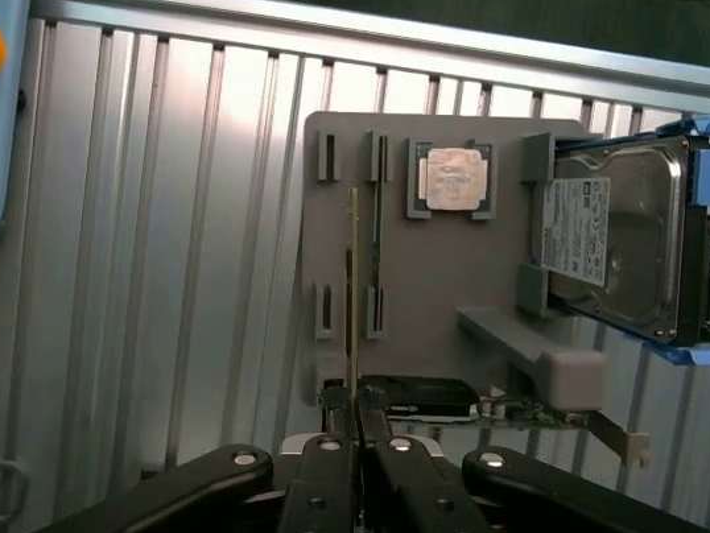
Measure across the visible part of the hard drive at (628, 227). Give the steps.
Real size: about 10.5 cm
Edges: (615, 326), (641, 136)
Size in the image = sqrt((641 - 615)^2 + (326 - 136)^2) = 192 px
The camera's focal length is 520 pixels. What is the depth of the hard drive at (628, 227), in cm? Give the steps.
Depth = focal length * real size / size in the image = 520 * 10.5 / 192 = 28.4 cm
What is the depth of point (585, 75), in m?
0.394
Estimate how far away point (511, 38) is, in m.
0.387
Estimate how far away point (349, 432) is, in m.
0.118
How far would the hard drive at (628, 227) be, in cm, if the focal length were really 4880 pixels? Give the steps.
Depth = focal length * real size / size in the image = 4880 * 10.5 / 192 = 266.9 cm
